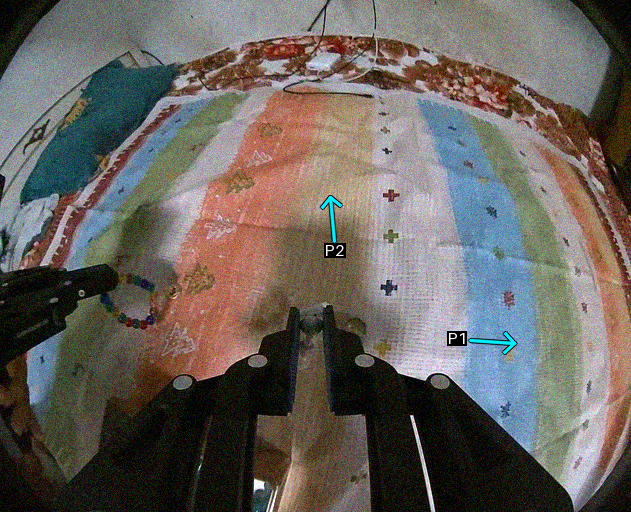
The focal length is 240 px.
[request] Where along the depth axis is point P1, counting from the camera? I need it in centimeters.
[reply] 17.6
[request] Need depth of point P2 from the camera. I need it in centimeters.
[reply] 28.0
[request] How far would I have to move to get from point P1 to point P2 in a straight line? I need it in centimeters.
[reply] 26.9
